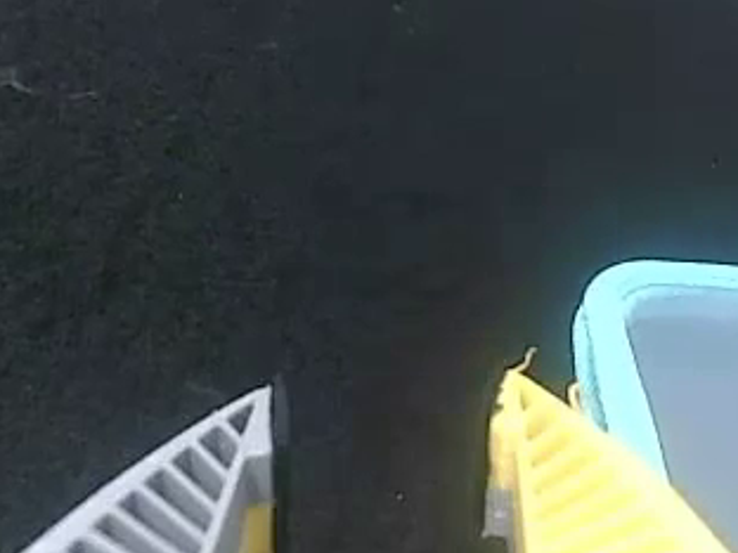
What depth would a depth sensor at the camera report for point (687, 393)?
25.3 cm
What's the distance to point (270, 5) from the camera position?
34.4 cm
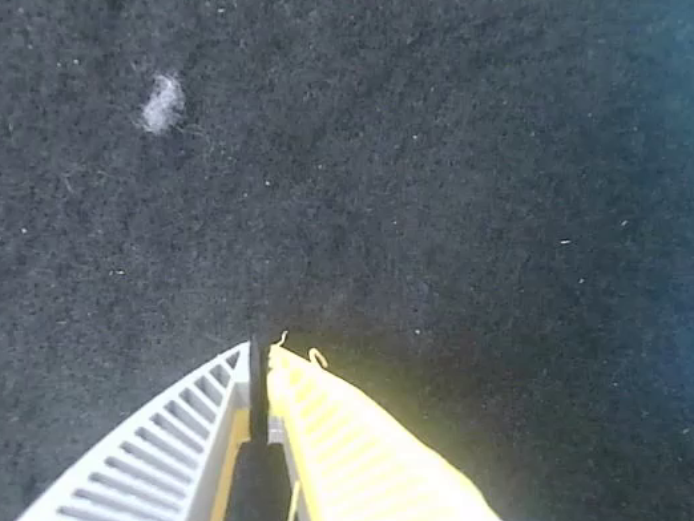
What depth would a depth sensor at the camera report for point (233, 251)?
13.9 cm
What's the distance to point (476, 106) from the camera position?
14.7 cm
